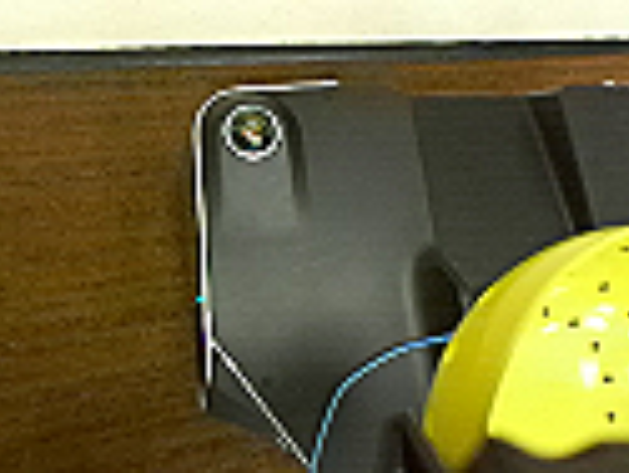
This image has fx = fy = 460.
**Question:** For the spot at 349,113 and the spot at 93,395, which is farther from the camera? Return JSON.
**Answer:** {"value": "spot at 93,395"}

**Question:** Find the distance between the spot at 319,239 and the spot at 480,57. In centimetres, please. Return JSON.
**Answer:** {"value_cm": 61.7}

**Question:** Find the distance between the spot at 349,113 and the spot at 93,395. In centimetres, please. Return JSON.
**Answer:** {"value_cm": 52.0}

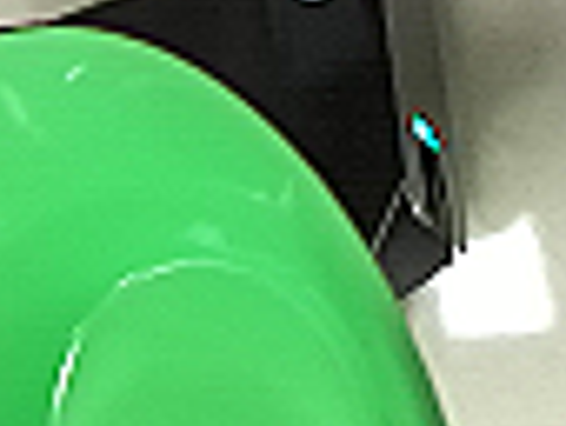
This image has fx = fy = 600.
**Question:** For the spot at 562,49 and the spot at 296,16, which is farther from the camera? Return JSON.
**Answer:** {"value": "spot at 562,49"}

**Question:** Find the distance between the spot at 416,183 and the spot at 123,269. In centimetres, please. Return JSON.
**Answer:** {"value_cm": 33.4}

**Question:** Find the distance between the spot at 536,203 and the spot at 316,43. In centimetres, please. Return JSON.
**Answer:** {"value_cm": 36.3}

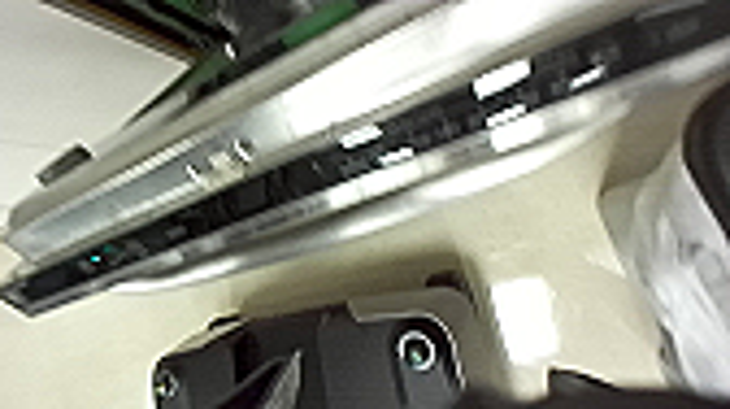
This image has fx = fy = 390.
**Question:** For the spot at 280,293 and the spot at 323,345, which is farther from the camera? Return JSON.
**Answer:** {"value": "spot at 280,293"}

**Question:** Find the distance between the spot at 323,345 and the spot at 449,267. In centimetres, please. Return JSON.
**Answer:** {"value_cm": 33.0}

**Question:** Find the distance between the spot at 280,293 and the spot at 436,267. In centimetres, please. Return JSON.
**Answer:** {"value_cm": 41.1}

